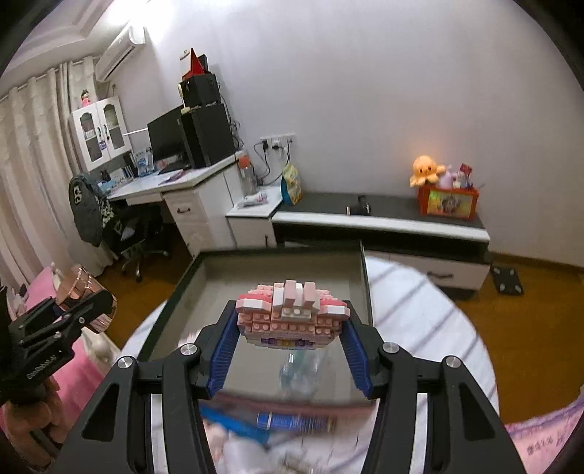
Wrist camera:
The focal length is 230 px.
the pink brick-built toy, width
(Unit: cm)
Answer: 5.0 centimeters
Which of the blue tube @ 230,423 and the red box is at the greater distance from the camera?
Answer: The red box
For the log: distance between the blue tube @ 230,423 and the red box @ 453,203 in cm?
Answer: 121.7 centimeters
Checking: how far is the pink brick-built toy from my camera right now in cm?
Answer: 9.0 centimeters
